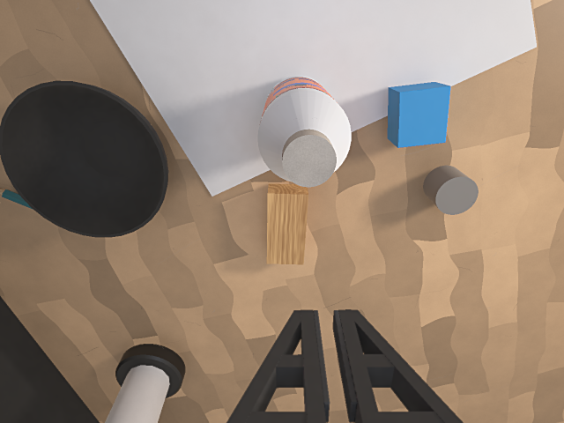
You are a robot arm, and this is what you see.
- Which is further off, the block located at (418, 114) or the bottle located at (307, 144)?
- the block
- Which is further off, the bowl located at (84, 159) or point (196, 378)?
- point (196, 378)
- Which is further off, point (558, 252) or the cylinder located at (450, 189)?
- point (558, 252)
- Which is further off, point (480, 66) or point (157, 249)?
- point (157, 249)
- I want to know how far the bowl located at (84, 159) is from the block located at (418, 114). In meters, please.
- around 0.321 m
